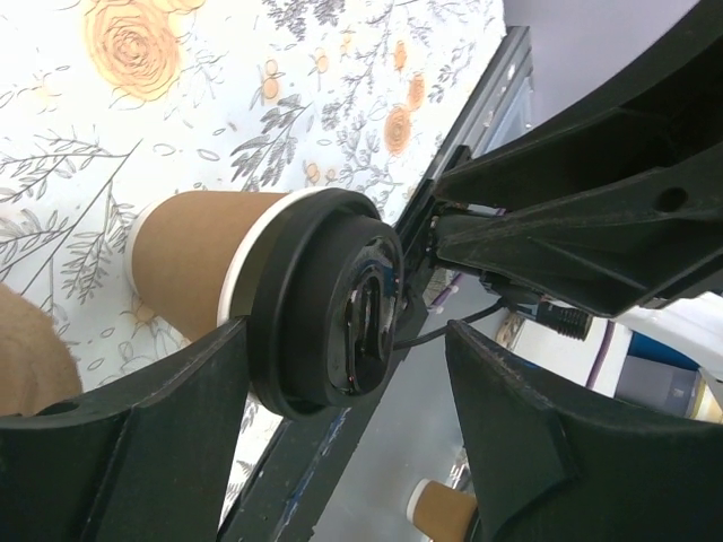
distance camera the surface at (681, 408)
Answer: The surface at (681, 408) appears at a camera distance of 80.1 in.
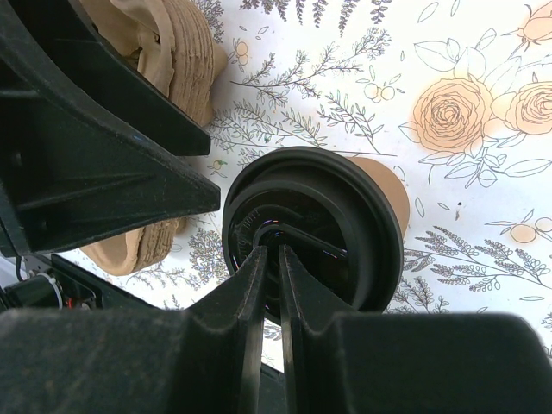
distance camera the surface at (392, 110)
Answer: The surface at (392, 110) appears at a camera distance of 8.2 in.
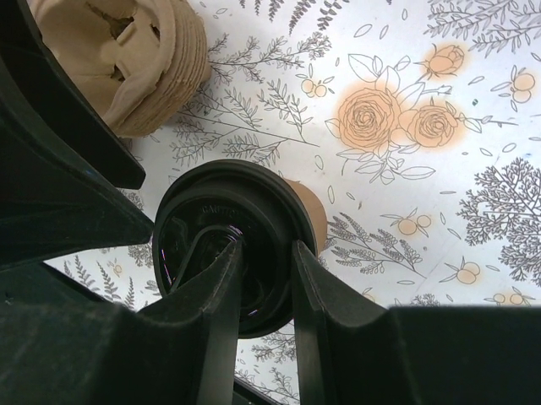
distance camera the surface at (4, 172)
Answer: The surface at (4, 172) appears at a camera distance of 4.3 in.
